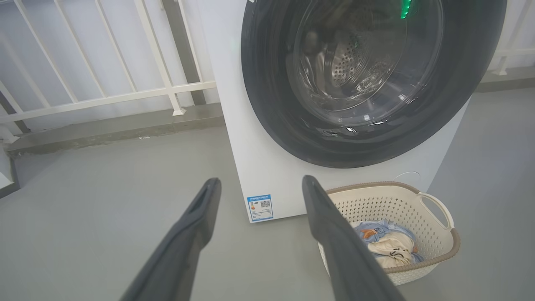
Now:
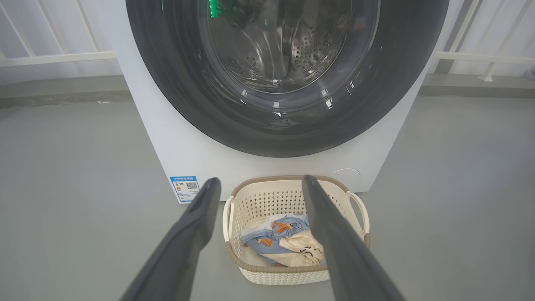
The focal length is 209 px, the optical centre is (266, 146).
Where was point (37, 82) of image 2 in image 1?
[78, 125]
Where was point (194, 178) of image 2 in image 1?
[268, 196]
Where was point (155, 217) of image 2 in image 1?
[230, 239]
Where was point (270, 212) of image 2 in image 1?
hidden
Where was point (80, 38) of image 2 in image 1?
[120, 81]
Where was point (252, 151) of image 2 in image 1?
[329, 165]
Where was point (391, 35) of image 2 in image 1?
[451, 48]
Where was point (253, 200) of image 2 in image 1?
hidden
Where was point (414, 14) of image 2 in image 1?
[471, 30]
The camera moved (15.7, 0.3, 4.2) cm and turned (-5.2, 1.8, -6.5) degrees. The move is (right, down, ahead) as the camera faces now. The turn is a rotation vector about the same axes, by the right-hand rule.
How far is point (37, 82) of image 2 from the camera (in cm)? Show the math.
Same point in image 1: (78, 125)
Lens distortion: too large to triangulate
Depth ≈ 113.0 cm
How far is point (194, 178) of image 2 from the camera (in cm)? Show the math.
Same point in image 1: (268, 196)
Lens distortion: small
Corrected for the turn = (268, 196) rotated by (5.2, -1.8, 6.5) degrees = (257, 176)
Disparity in x = 257 − 194 = 63 px
Pixels from centre = 257 − 266 = -9 px
Depth = (focal length × move right − pixels from centre × move ahead) / disparity = (209 × 15.7 − (-9) × 4.2) / 63 = (3281.3 − (-37.8)) / 63 = 3319.1 / 63 = 52.7 cm
